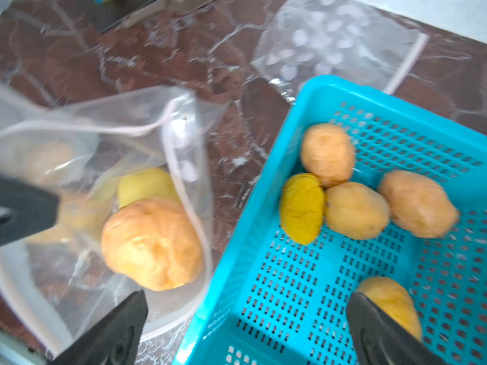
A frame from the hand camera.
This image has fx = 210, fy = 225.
Looking down from my wrist, is the basket at (271, 313) off to my left?
=> no
Distance between end-effector fingertips and the yellow wrinkled potato at (423, 212) (millimetres)? Digits only.
=> 265
How far from the tips of my gripper is the wrinkled orange potato at (328, 151) (millimetres)? Digits only.
=> 212
Determine if the end effector, advanced 50 mm along its pointing direction, would still be short of the basket at (271, 313).
=> yes
My camera shows the basket at (271, 313); should I move up or down in this frame to point straight at it?
=> down
